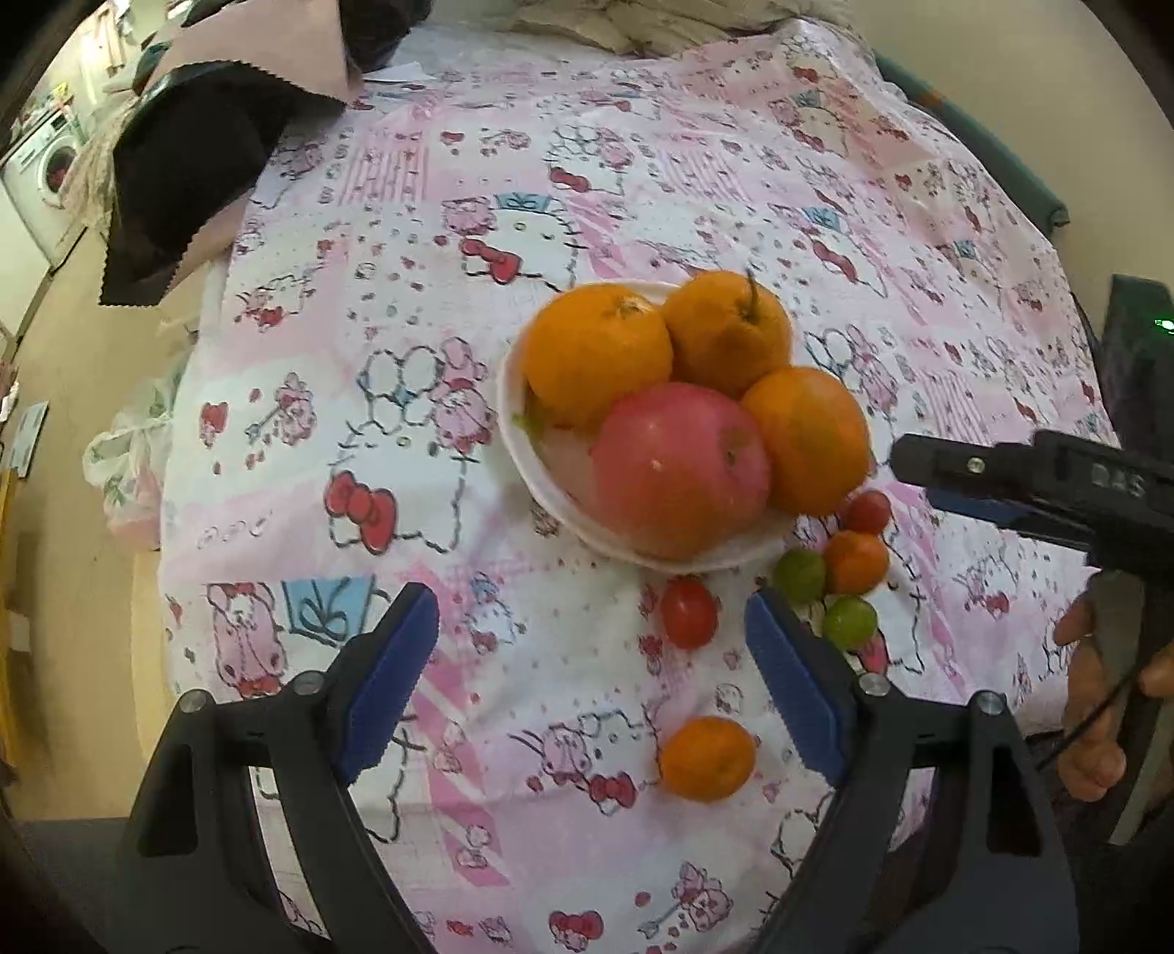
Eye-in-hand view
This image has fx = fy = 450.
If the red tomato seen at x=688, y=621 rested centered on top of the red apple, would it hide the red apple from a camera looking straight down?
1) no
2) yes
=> 1) no
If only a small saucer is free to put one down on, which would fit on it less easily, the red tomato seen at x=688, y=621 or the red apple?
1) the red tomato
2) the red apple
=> 2) the red apple
